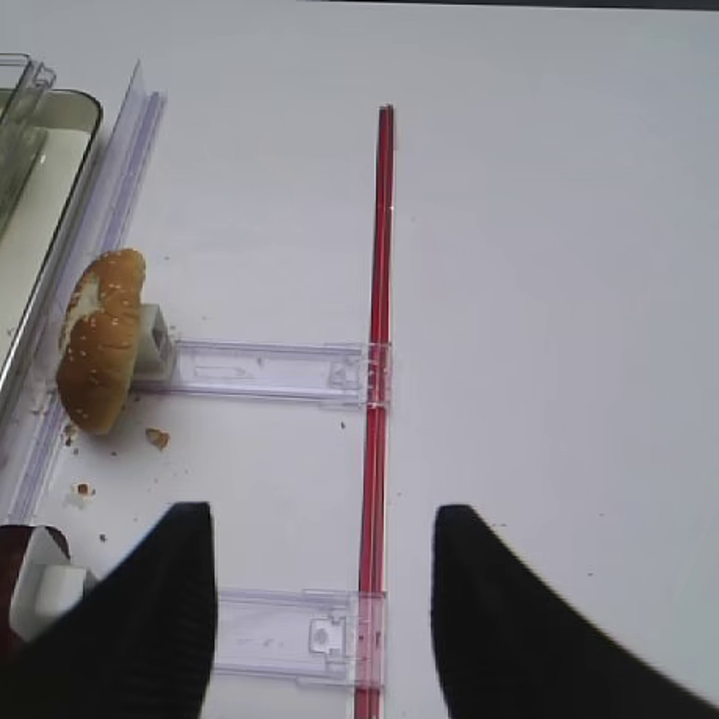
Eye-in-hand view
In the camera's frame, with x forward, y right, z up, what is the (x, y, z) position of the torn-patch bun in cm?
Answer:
(33.4, -9.9, 0.7)
